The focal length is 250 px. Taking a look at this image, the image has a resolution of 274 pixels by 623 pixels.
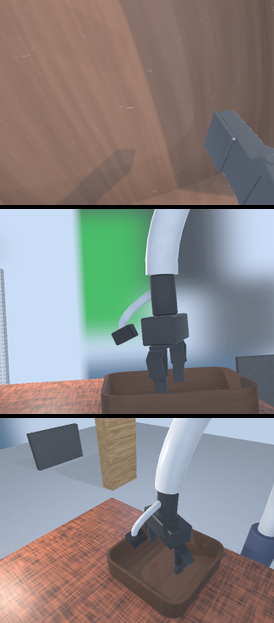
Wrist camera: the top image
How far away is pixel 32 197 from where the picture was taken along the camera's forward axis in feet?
0.578

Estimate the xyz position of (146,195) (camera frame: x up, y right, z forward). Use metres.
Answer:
(-0.074, 0.009, 0.193)

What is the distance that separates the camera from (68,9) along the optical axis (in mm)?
104

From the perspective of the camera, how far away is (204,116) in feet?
0.511

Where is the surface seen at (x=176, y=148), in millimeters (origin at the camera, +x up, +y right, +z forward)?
(-31, 27, 167)

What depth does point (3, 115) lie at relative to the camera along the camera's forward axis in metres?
0.129

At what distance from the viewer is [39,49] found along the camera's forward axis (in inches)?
4.39

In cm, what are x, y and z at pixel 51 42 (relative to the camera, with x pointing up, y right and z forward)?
(2.7, -4.0, 11.1)

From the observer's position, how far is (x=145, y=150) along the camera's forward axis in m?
0.162

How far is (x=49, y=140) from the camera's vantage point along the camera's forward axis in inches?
5.70

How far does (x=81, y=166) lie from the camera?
6.35 inches

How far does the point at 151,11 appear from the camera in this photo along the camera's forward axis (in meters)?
0.111
